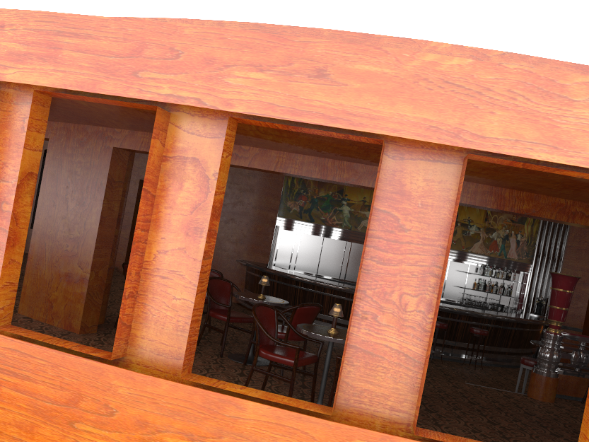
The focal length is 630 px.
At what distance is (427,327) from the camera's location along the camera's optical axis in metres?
3.29

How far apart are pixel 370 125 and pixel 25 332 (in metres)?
2.38

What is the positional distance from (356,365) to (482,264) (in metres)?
12.6

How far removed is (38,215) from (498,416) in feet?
18.2

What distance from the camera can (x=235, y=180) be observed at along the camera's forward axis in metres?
15.0

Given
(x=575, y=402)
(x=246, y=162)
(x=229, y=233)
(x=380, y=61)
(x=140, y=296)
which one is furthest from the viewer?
(x=229, y=233)

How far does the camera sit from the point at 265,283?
6981 mm

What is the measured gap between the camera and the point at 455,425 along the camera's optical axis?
19.2 feet

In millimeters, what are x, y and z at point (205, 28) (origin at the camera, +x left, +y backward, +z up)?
(476, -3384, 1025)

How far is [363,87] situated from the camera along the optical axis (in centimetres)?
319

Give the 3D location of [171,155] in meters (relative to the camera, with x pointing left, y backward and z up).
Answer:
(0.71, -3.63, 0.38)

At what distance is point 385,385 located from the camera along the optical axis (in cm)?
331

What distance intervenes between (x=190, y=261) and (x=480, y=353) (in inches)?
409

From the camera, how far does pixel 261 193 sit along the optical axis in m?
15.1

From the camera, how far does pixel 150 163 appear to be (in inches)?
139

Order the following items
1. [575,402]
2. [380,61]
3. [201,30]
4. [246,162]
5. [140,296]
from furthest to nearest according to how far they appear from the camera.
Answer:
[575,402] > [246,162] > [140,296] > [201,30] > [380,61]

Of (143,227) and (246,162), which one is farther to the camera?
(246,162)

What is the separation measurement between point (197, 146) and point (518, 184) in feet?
9.68

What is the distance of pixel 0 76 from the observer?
12.3 feet

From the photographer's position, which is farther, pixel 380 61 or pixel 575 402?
pixel 575 402

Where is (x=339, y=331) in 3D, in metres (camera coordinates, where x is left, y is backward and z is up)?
(-0.40, -5.53, -0.98)

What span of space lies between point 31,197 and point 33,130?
1.35 ft

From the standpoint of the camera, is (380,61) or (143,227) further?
(143,227)
